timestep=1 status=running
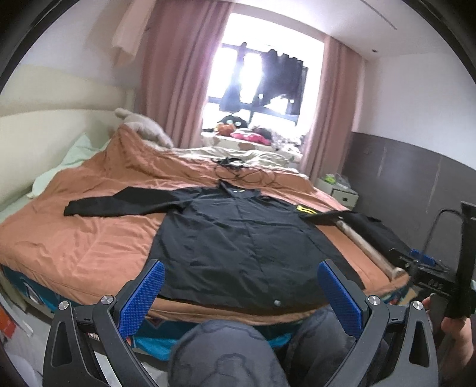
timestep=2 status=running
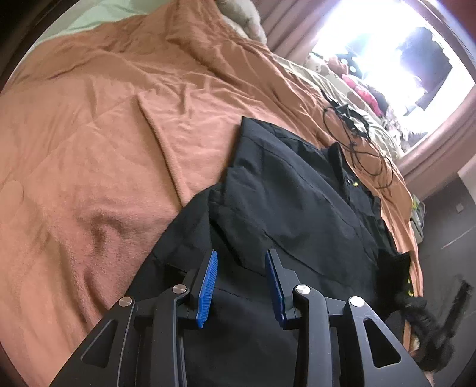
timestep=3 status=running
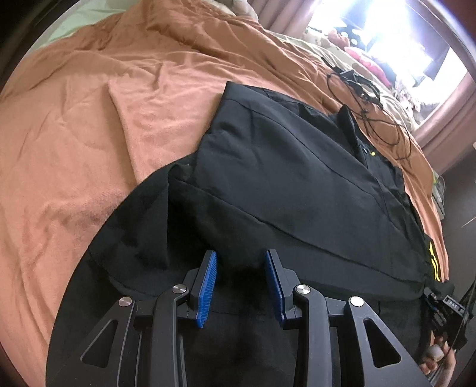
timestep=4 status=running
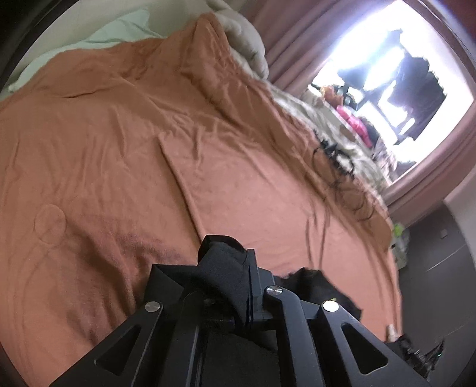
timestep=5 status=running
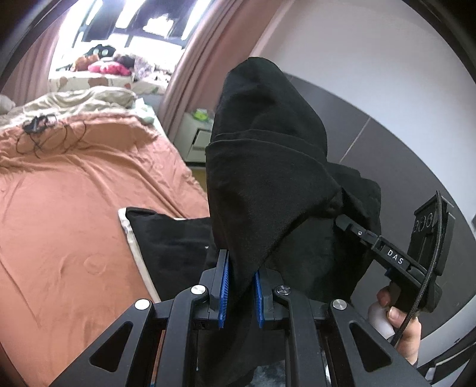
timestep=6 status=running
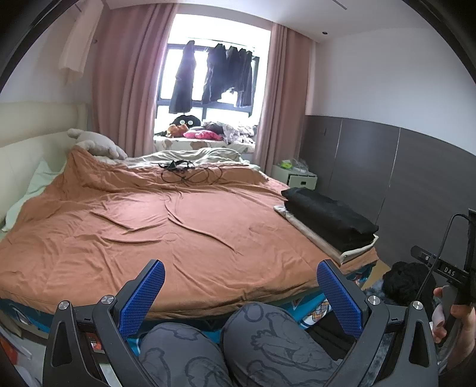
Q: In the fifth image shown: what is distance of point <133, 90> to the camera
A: 3.7 ft.
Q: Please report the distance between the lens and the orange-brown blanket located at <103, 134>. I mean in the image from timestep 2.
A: 0.5 ft.
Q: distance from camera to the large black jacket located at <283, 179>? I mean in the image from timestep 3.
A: 0.5 ft.
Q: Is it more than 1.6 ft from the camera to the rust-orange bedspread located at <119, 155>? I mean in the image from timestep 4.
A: No.
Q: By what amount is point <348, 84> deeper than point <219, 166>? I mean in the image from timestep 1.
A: 1.6 ft.
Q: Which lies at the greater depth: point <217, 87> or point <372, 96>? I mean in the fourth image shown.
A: Point <372, 96>.
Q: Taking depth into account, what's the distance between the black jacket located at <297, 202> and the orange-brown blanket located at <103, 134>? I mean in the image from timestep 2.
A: 0.9 ft.
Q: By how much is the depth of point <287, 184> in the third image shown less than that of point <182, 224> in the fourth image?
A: 0.3 ft.
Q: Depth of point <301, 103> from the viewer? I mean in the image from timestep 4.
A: 3.0 ft.
